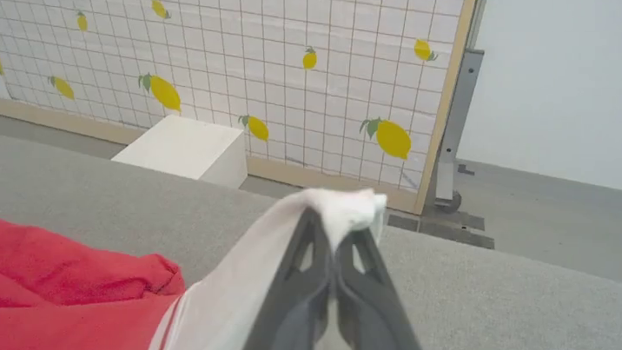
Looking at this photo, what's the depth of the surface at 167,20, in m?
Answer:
0.99
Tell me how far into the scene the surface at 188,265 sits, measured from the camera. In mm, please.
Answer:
437
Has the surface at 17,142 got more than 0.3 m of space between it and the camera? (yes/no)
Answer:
Yes
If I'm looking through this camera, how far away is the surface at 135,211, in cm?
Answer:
51
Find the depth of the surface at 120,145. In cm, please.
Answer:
128
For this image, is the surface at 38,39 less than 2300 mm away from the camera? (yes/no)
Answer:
Yes
